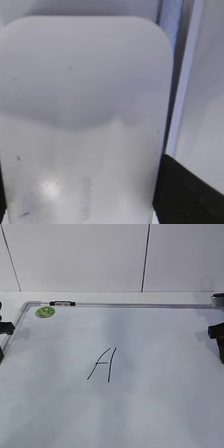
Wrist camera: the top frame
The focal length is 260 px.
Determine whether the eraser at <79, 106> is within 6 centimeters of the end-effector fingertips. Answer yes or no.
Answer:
yes
